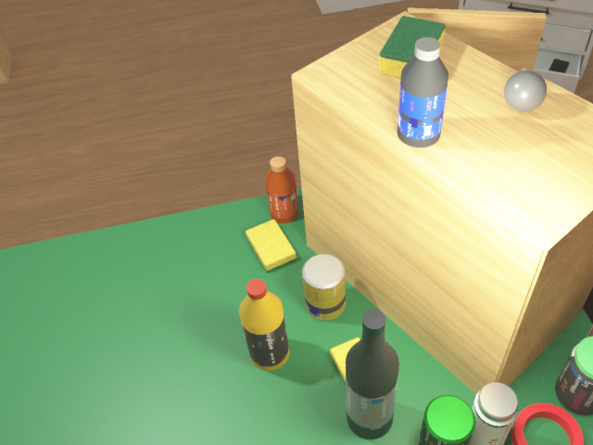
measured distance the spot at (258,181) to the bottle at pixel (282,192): 1.155 m.
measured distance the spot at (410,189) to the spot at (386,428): 0.394 m.
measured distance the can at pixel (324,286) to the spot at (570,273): 0.394 m.
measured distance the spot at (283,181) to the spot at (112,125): 1.629 m.
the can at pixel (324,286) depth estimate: 1.081 m.
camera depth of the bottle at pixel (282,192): 1.248 m.
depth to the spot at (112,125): 2.658 m.
